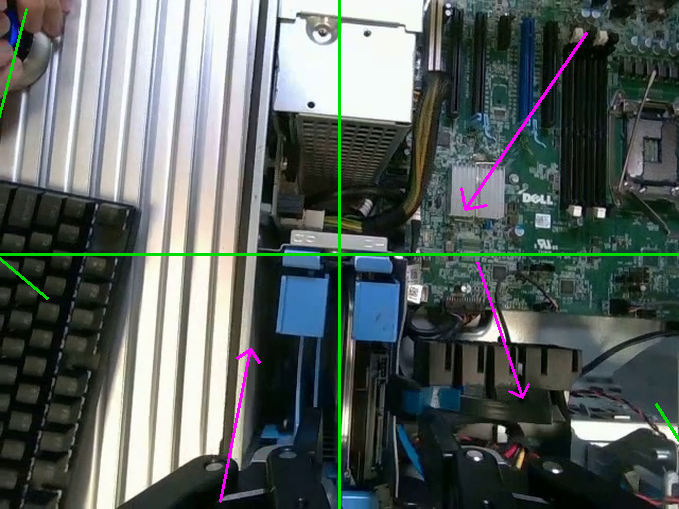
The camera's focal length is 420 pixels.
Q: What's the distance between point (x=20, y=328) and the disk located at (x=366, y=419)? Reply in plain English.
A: Somewhere around 257 mm.
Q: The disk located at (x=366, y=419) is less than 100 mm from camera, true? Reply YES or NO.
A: NO
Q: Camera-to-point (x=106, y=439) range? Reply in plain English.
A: Somewhere near 324 mm.
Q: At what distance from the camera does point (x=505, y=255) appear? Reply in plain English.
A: Somewhere near 333 mm.
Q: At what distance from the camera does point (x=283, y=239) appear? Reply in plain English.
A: That's 223 mm.
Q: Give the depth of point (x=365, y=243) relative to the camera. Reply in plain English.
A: 189 mm or so.
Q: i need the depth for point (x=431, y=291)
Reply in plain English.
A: Around 327 mm.
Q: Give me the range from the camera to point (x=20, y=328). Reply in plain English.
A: Depth: 289 mm.
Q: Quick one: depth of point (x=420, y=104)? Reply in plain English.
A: The depth is 255 mm.
